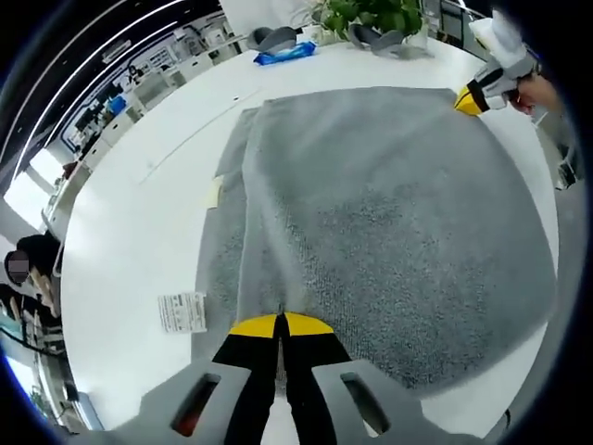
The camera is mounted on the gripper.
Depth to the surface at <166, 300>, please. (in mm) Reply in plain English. Seen from the camera, the surface at <166, 300> lies at a depth of 120 mm.
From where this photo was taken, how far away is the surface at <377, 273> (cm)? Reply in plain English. From the viewpoint of this photo, the surface at <377, 273> is 10.7 cm away.
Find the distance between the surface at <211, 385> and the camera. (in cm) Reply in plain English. Measured from the camera, the surface at <211, 385> is 5.0 cm away.
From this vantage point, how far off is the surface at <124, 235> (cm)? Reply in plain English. The surface at <124, 235> is at a depth of 20.9 cm.
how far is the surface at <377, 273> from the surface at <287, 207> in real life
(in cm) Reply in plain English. The surface at <377, 273> lies at a distance from the surface at <287, 207> of about 7.7 cm.
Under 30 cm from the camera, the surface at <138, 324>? Yes.
